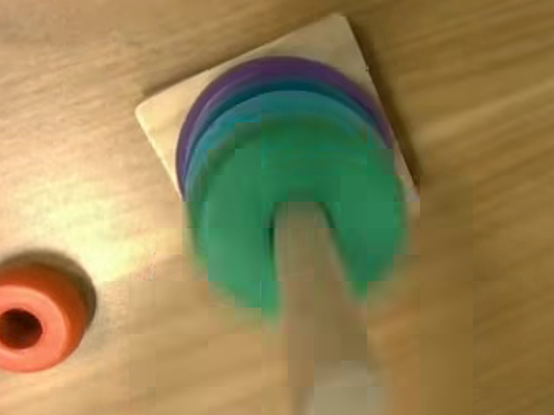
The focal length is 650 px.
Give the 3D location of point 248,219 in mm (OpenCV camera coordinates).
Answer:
(-7, 3, 171)

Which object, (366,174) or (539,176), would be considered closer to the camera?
(366,174)

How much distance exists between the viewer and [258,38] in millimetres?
257

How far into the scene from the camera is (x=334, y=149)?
0.17 m

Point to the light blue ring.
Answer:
[277,104]

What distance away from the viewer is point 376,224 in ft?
0.56

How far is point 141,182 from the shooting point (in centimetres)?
27.0

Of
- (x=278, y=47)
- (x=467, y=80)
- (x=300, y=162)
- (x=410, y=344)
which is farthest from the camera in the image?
(x=410, y=344)

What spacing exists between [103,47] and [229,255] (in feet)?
0.39

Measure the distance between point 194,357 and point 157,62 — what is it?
0.13 meters

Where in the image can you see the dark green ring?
(230, 212)

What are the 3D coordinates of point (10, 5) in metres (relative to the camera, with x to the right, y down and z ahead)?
(-0.094, -0.071, 0.251)

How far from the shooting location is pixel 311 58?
24.0cm

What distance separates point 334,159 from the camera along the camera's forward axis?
16.6 cm

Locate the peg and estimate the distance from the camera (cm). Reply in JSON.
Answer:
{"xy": [315, 273], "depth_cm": 12.8}

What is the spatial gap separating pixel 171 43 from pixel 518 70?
0.14 m

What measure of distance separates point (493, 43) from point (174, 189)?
14.3 centimetres

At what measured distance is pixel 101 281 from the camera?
0.28 metres

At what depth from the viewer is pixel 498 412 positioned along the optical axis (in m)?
0.31

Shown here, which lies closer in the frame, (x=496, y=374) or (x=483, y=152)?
(x=483, y=152)
